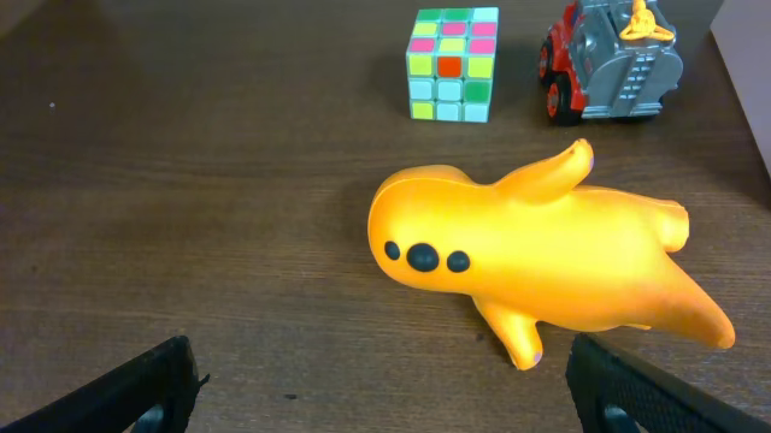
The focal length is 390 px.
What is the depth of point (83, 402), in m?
0.06
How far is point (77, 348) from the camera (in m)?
0.23
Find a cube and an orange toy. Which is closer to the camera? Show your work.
Cube: at (454, 64), depth ≈ 25.1 cm
Orange toy: at (543, 260), depth ≈ 16.1 cm
Comparison: 16.1 < 25.1
Answer: orange toy
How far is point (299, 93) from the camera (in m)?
0.34
